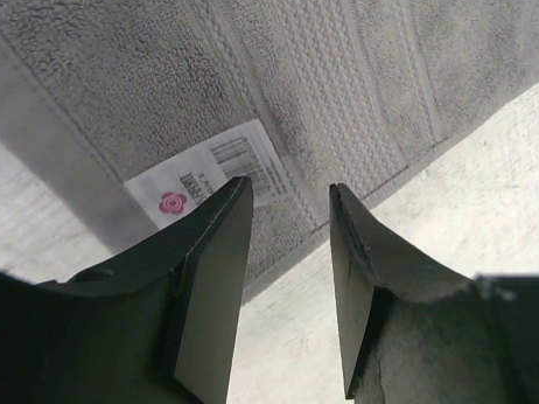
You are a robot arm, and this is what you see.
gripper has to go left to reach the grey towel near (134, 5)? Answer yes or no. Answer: yes
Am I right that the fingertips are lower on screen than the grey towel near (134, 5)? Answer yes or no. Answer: yes
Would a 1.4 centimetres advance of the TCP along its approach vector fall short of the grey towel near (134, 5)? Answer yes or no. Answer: yes
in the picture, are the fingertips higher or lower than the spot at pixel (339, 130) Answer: lower
